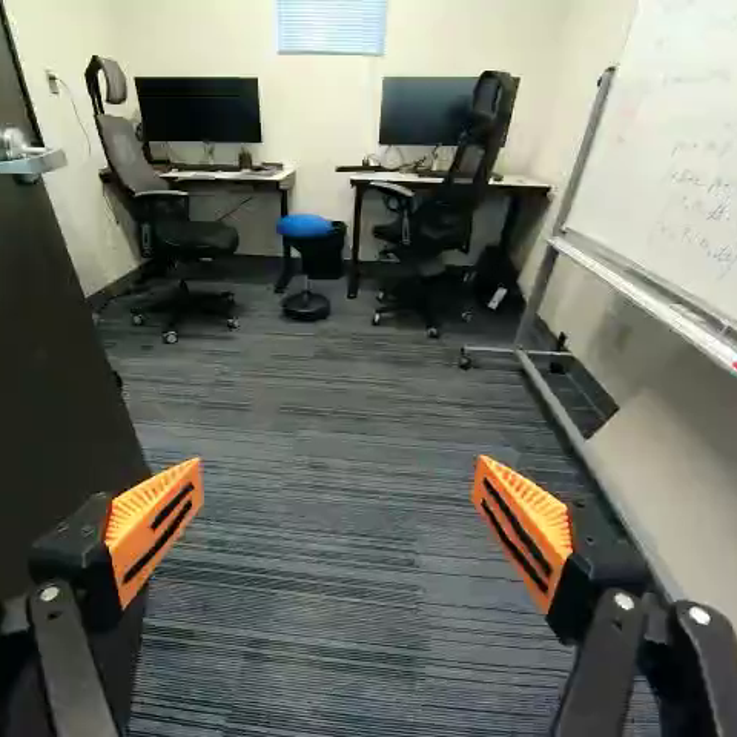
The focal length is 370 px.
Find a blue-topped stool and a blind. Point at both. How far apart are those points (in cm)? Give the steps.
Blue-topped stool: pixel (306, 224), depth ≈ 207.0 cm
Blind: pixel (332, 23), depth ≈ 230.8 cm
Gap across the image ≈ 141.7 cm
Depth gap = 230.8 - 207.0 = 23.8 cm
Total distance = sqrt(gap across the image^2 + depth gap^2) = sqrt(141.7^2 + 23.8^2) = 143.7 cm
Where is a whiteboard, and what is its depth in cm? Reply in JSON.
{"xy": [713, 168], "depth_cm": 85.5}
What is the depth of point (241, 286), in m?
2.85
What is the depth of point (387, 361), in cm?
199.9
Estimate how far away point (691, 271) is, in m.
0.91
